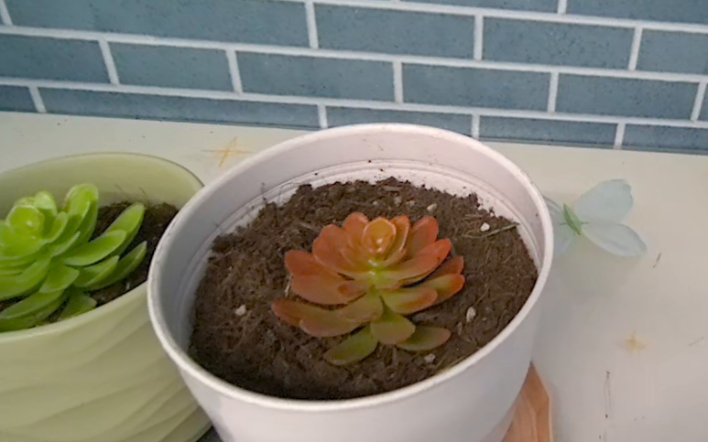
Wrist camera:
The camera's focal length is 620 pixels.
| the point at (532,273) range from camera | 9.0 in. |
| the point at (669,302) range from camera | 13.5 in. |
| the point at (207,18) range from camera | 19.8 in. |
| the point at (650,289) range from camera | 13.8 in. |
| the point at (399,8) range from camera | 18.3 in. |
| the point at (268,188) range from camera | 10.7 in. |
